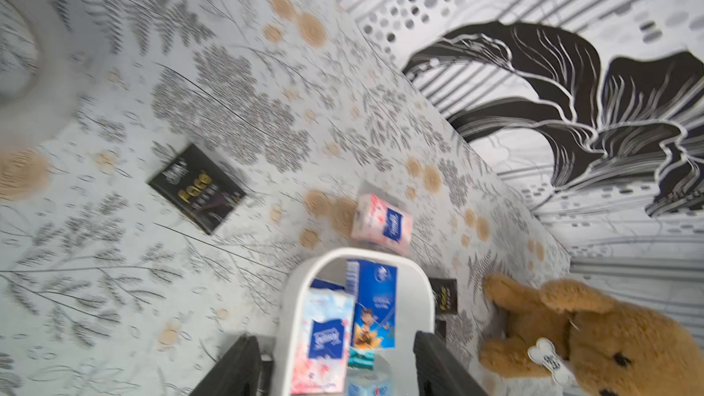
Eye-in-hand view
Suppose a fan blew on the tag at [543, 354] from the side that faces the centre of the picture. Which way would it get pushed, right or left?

right

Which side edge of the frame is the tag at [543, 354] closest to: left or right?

right

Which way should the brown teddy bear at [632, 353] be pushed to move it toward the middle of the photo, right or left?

left

